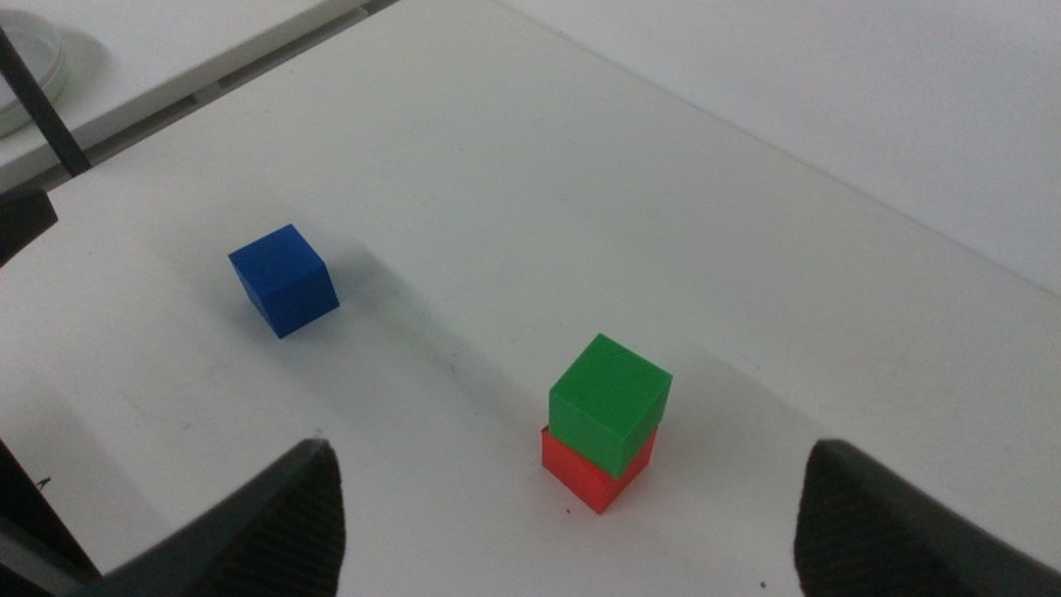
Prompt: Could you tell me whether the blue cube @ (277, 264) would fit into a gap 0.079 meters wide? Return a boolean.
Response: true

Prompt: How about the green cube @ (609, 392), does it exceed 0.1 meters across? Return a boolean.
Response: false

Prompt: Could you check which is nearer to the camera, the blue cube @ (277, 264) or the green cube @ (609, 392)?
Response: the green cube

